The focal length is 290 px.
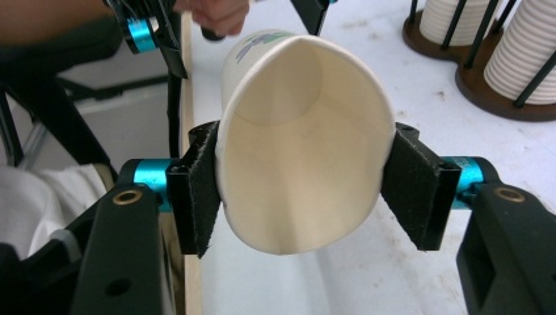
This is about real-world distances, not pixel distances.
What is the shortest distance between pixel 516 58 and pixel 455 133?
0.252ft

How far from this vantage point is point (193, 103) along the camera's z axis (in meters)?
0.338

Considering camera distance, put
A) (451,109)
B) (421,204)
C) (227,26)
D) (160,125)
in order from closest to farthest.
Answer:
(421,204)
(227,26)
(451,109)
(160,125)

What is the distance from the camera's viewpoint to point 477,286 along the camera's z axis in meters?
0.067

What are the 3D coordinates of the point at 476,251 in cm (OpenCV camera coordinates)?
(5.0, 2.4, 7.1)

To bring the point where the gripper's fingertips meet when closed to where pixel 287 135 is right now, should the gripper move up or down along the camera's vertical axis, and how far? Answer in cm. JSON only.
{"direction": "up", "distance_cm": 1.8}

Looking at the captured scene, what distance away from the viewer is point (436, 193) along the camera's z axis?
0.247 ft

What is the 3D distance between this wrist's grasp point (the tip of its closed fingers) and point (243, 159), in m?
0.029

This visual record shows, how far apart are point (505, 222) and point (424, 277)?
0.509 feet

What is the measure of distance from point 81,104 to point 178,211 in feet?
5.474

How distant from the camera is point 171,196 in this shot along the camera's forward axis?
74mm

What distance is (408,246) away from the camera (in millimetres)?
205

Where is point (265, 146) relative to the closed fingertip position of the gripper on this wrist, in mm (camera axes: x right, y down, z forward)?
(-15, -12, 37)

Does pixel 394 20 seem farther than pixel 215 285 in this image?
Yes

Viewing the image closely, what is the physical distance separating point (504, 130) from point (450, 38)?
119mm

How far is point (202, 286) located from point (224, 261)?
23mm

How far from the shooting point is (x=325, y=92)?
0.468ft

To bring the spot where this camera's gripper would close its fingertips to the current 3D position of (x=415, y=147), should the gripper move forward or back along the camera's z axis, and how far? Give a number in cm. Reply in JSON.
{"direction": "back", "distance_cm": 2.7}

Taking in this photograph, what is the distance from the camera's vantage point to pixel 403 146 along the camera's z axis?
0.091m

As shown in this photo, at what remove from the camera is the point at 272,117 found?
0.163 m

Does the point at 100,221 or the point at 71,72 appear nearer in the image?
the point at 100,221

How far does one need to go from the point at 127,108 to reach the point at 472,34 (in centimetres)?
139.6

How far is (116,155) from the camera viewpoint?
116.9 cm

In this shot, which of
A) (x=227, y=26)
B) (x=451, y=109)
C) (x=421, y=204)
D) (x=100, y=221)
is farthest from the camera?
(x=451, y=109)

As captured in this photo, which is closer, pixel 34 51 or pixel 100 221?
pixel 100 221

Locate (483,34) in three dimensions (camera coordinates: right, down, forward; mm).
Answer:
(191, -114, 263)

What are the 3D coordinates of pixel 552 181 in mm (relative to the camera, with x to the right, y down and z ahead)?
(212, 19, 218)
